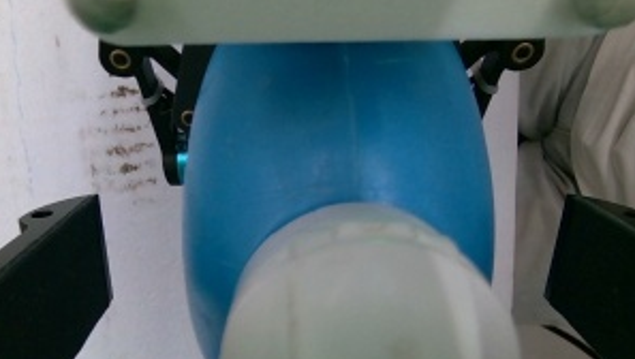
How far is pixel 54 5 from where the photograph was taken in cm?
26.4

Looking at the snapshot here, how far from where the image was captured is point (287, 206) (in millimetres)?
86

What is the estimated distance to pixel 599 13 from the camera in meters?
0.053

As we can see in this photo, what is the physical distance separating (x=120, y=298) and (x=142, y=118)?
113mm

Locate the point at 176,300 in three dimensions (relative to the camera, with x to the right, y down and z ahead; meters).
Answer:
(-0.089, 0.076, 0.283)

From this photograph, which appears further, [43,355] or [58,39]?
[58,39]

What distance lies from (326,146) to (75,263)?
5.1 cm

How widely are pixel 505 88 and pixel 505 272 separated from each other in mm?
116

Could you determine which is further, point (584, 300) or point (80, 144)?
point (80, 144)

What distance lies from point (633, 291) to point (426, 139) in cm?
4.4

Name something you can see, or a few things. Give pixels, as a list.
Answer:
- white cap (368, 334)

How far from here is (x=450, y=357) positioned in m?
0.066

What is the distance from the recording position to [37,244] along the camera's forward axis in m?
0.070

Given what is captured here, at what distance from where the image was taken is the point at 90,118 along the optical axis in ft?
0.885

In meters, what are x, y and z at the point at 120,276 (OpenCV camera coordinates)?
(-0.123, 0.061, 0.278)

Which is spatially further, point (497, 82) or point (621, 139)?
point (621, 139)

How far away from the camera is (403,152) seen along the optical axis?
0.090m

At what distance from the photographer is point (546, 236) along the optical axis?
427 mm
